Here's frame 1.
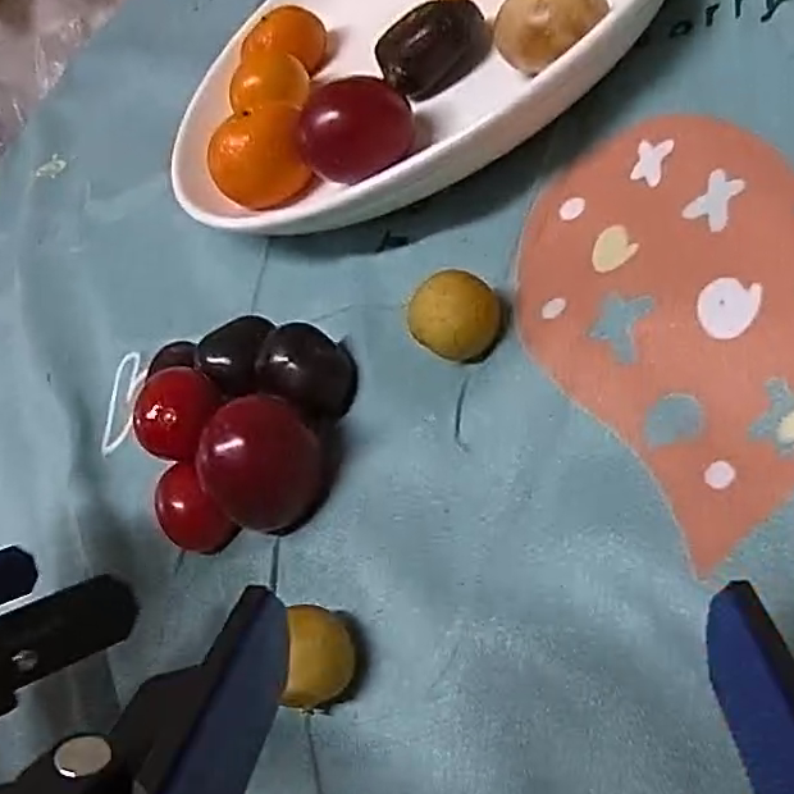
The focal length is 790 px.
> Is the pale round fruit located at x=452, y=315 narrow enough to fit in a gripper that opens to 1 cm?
no
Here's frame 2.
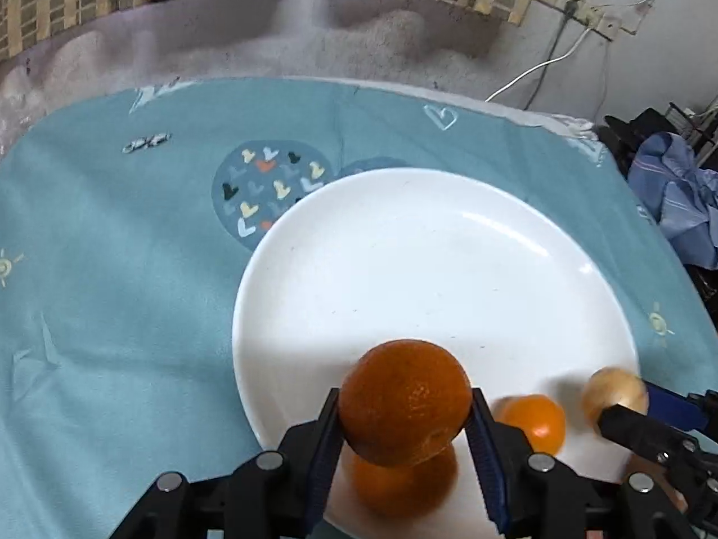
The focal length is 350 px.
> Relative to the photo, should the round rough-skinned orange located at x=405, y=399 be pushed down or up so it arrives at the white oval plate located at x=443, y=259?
up
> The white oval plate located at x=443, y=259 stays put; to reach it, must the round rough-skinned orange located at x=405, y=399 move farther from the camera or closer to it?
farther
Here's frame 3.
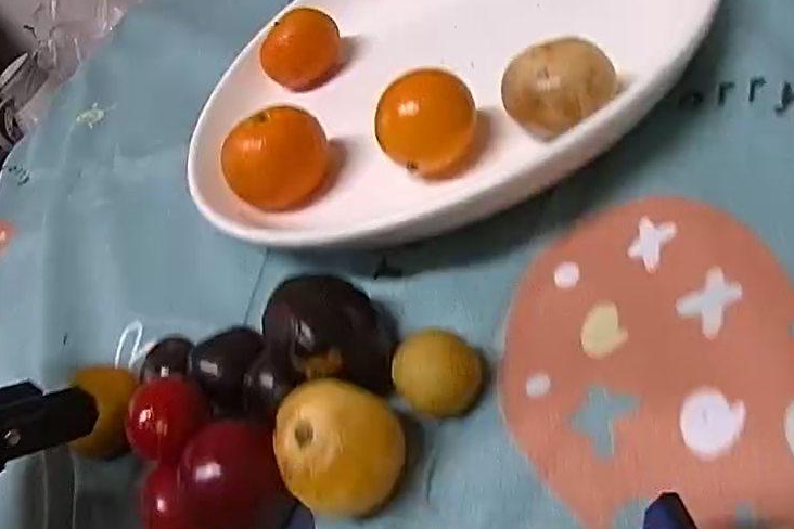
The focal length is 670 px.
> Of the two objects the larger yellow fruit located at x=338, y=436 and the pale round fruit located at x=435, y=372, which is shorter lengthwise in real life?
the pale round fruit
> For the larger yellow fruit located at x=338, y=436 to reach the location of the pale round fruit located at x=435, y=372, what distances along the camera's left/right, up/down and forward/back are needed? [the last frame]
2.4 cm to the right, 1.6 cm up, 1.5 cm forward
